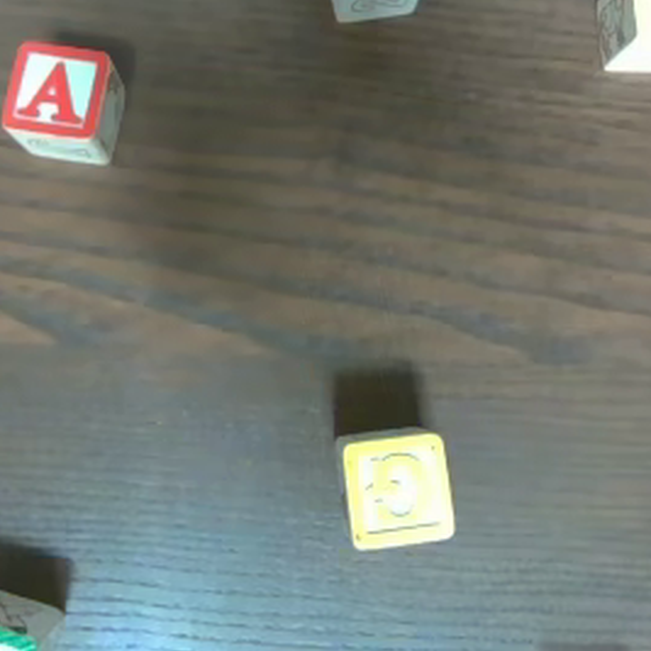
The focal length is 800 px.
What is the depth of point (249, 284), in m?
0.271
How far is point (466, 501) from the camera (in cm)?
26.1
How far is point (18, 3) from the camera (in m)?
0.287
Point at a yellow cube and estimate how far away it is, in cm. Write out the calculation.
Position in the image: (388, 462)
Endpoints: (388, 433), (405, 544)
Size in pixels = √((405 − 388)² + (544 − 433)²) = 112 px
Physical size ≈ 3.2 cm
Depth = focal length × physical size / size in pixels = 800 × 3.2 / 112 = 22.9 cm
